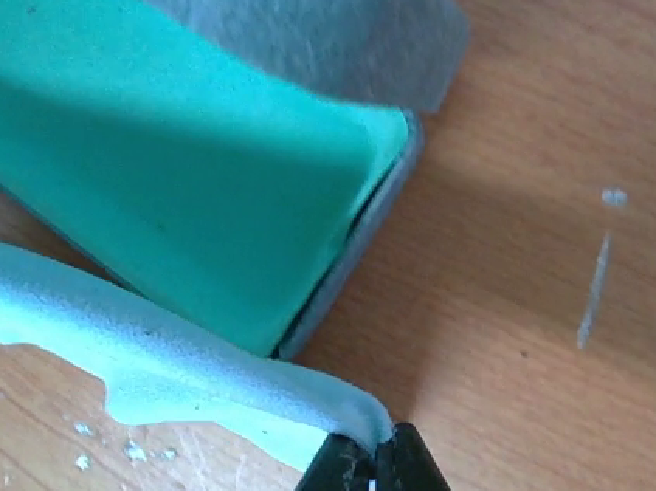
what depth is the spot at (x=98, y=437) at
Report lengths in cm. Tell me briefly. Around 16.2 cm.
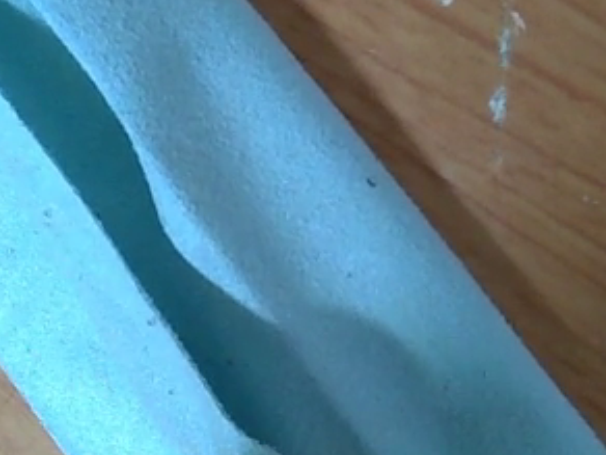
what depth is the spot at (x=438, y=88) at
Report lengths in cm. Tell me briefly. Around 8.9 cm.
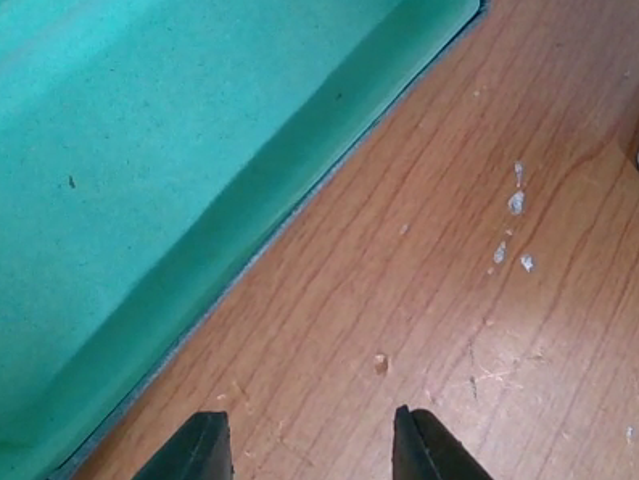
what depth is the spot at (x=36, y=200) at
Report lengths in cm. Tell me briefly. Around 12.4 cm.
